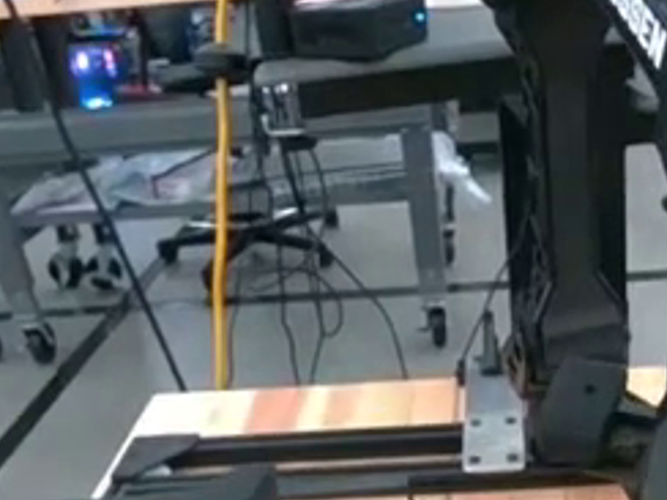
Now determine: the spot at (x=487, y=225) or the spot at (x=121, y=107), which is farther from the camera? Of the spot at (x=487, y=225) and the spot at (x=121, y=107), the more remote from the camera is the spot at (x=487, y=225).
Depth estimate for the spot at (x=4, y=353), please. The spot at (x=4, y=353) is at a depth of 9.3 feet.
Depth reading at the spot at (x=405, y=20)? The camera is separated from the spot at (x=405, y=20) by 3.5 feet.
